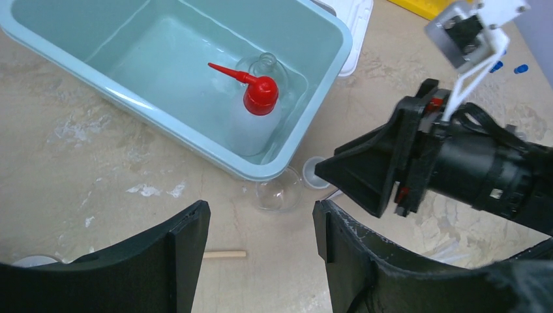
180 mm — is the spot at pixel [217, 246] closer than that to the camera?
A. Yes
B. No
B
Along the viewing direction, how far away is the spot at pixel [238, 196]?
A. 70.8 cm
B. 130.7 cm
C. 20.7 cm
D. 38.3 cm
D
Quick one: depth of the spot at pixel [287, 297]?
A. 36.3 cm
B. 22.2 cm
A
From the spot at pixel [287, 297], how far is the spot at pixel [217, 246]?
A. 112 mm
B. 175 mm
A
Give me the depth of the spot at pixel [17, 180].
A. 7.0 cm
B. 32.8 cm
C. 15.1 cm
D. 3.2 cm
B
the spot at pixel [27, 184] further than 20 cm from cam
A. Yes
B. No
A
